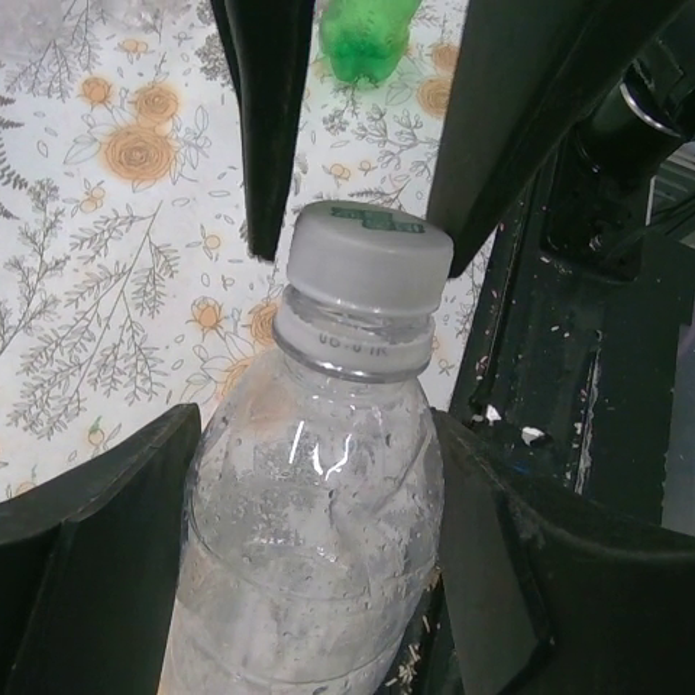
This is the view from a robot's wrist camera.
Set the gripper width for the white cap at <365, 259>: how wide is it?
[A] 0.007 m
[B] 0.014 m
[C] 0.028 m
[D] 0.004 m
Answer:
[C] 0.028 m
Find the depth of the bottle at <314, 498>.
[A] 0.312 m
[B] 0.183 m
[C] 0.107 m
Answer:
[C] 0.107 m
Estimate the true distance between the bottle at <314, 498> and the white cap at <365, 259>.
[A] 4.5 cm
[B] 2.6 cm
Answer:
[A] 4.5 cm
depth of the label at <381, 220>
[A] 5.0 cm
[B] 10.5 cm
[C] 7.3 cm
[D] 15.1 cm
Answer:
[B] 10.5 cm
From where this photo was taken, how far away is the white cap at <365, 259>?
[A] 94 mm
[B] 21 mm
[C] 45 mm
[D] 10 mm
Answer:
[A] 94 mm
